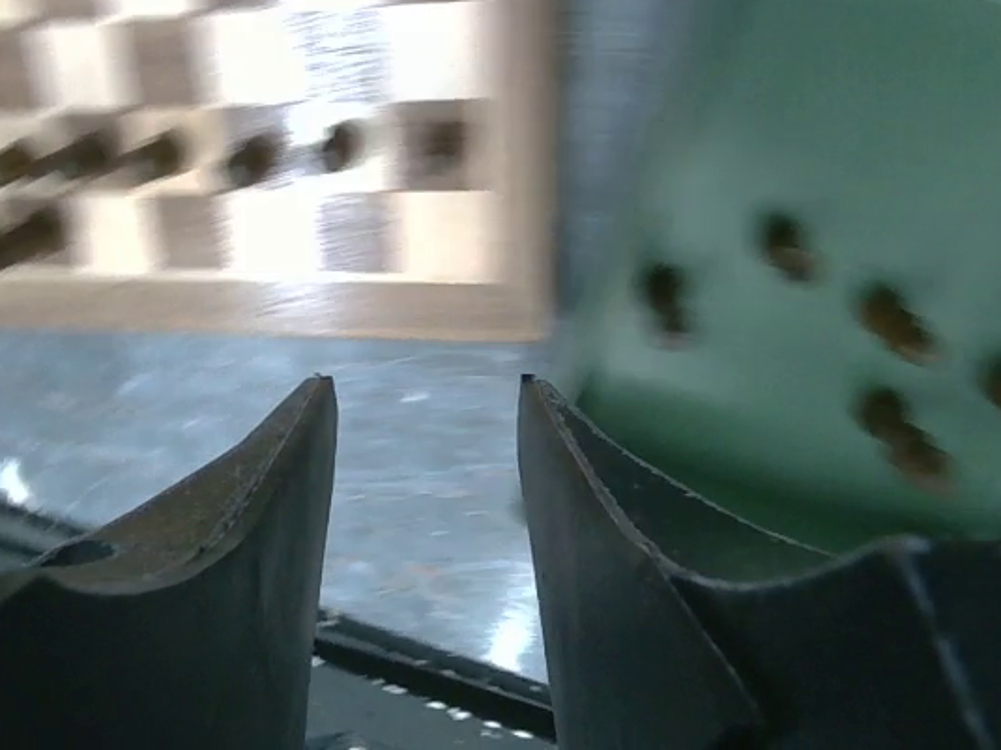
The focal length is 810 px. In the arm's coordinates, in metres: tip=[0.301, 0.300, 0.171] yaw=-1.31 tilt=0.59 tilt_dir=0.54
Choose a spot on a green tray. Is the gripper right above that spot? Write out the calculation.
Green tray: pixel (949, 100)
Going straight down, the gripper lands at: (497, 231)
Offset right in the image ~ 0.144 m
Offset up in the image ~ 0.043 m
Image right, in the arm's axes = (cos(yaw), sin(yaw)) = (cos(-1.31), sin(-1.31)) = (0.258, -0.966)
Image up, in the arm's axes = (-sin(yaw), cos(yaw)) = (0.966, 0.258)
Move = offset right * image right + offset up * image up = 0.144 * (0.258, -0.966) + 0.043 * (0.966, 0.258) = (0.079, -0.128) m
New position = tip + move = (0.301, 0.300) + (0.079, -0.128) = (0.380, 0.172) m
Distance to move = sqrt(0.079**2 + (-0.128)**2) = 0.150 m
Lined up (within 0.02 m)? 0.150 >= 0.02, so no
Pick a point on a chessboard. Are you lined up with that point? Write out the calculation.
Chessboard: pixel (167, 72)
Going straight down, the gripper lands at: (497, 231)
Offset right in the image ~ -0.112 m
Offset up in the image ~ 0.052 m
Image right, in the arm's axes = (cos(yaw), sin(yaw)) = (cos(-1.31), sin(-1.31)) = (0.258, -0.966)
Image up, in the arm's axes = (-sin(yaw), cos(yaw)) = (0.966, 0.258)
Move = offset right * image right + offset up * image up = -0.112 * (0.258, -0.966) + 0.052 * (0.966, 0.258) = (0.021, 0.122) m
New position = tip + move = (0.301, 0.300) + (0.021, 0.122) = (0.322, 0.422) m
Distance to move = sqrt(0.021**2 + 0.122**2) = 0.124 m
Lined up (within 0.02 m)? 0.124 >= 0.02, so no
